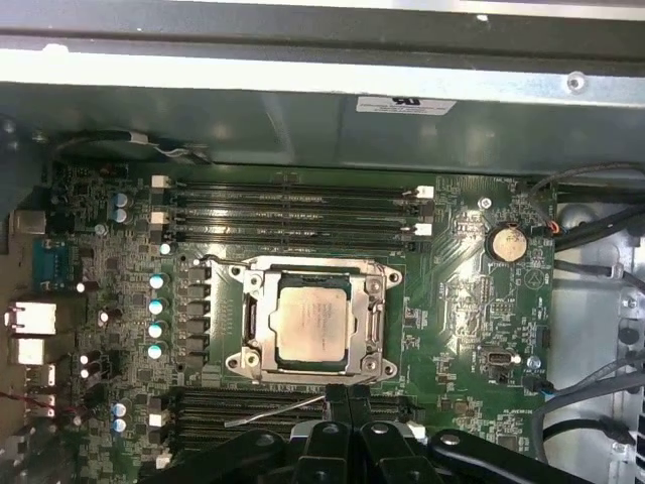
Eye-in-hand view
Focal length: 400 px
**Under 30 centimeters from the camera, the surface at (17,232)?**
yep

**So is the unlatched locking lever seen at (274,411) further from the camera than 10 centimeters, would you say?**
yep

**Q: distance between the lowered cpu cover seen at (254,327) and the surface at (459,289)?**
Looks like 12 centimeters.

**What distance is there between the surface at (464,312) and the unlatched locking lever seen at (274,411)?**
I'd say 13 centimeters.

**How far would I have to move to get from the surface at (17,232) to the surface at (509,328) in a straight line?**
roughly 28 centimeters

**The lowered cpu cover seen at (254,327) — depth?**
23 centimeters or so.

